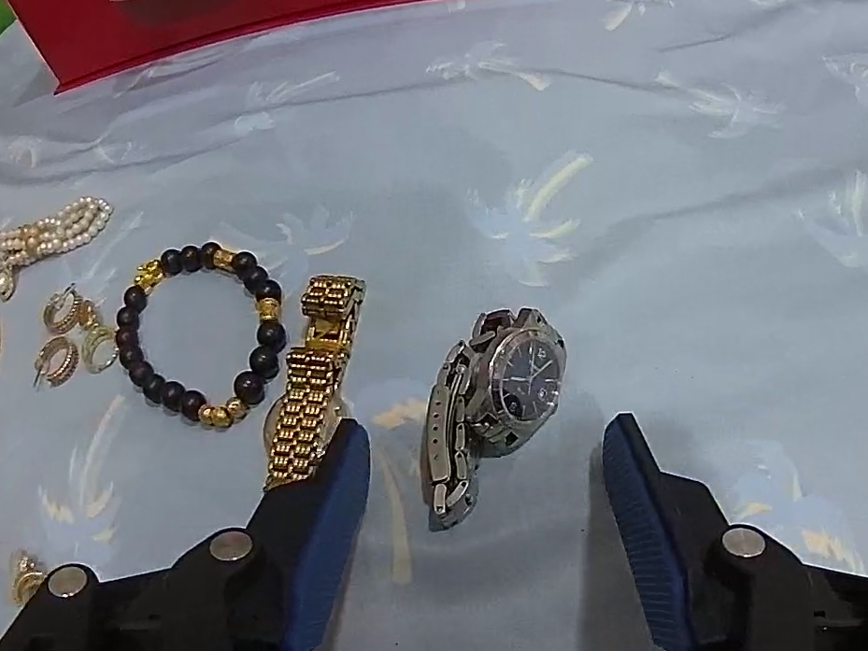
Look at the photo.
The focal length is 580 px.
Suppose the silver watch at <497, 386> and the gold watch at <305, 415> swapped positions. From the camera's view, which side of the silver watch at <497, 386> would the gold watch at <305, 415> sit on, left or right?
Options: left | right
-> right
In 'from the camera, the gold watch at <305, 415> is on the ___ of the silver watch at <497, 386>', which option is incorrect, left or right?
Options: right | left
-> right
